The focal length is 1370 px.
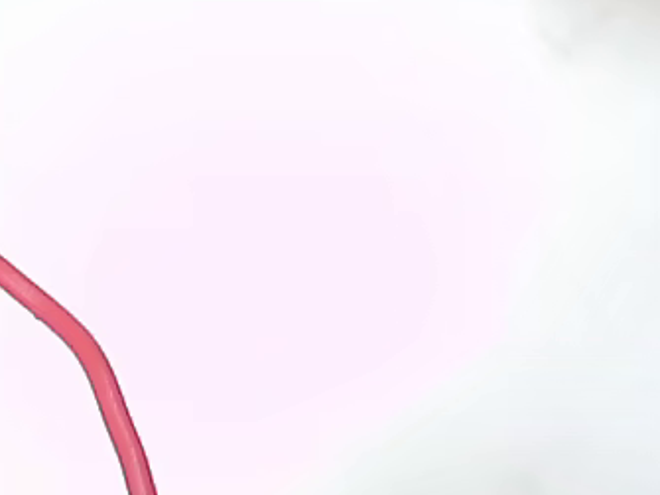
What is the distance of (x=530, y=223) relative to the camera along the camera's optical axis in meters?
0.313

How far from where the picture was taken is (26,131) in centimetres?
34.3

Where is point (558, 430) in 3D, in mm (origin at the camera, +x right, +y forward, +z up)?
(49, 285, -39)

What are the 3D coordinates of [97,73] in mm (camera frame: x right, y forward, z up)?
(-61, 350, 46)

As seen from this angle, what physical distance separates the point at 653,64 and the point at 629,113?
1.8cm

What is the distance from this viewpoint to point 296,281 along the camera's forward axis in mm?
311

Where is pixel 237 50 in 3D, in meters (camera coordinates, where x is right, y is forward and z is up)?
(-0.024, 0.349, 0.051)

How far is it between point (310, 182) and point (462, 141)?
38mm

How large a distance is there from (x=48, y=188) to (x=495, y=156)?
4.32 inches

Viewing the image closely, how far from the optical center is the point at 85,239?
1.060 ft

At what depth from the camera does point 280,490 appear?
28.5 cm

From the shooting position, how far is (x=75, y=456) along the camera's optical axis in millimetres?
293

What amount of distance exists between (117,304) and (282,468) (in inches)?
2.27

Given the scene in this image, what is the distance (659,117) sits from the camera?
0.325 meters

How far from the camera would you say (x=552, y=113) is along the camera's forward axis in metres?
0.329

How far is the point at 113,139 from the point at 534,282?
111mm

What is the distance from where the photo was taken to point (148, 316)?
310 mm
